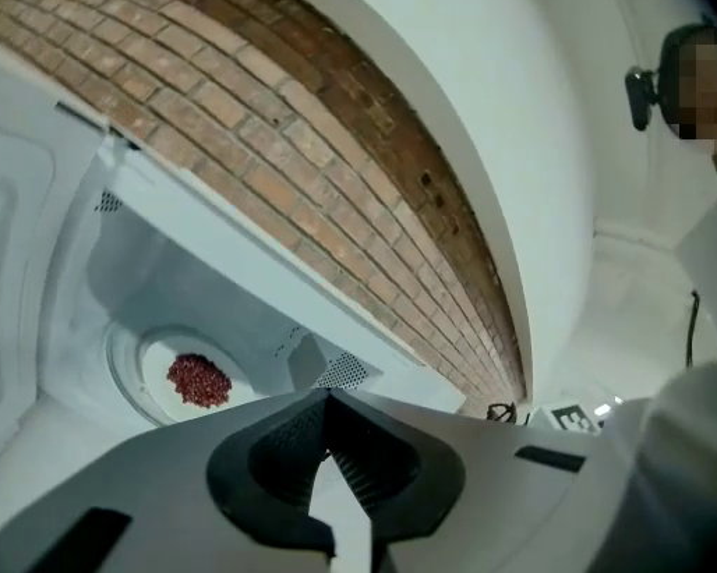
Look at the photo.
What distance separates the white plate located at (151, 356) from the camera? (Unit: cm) Estimated at 17.6 cm.
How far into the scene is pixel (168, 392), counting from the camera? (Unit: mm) Estimated at 163 mm.
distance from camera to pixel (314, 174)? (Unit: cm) Estimated at 38.6 cm.
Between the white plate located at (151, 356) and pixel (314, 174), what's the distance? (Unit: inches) roughly 16.2 in
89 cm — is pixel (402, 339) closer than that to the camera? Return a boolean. True
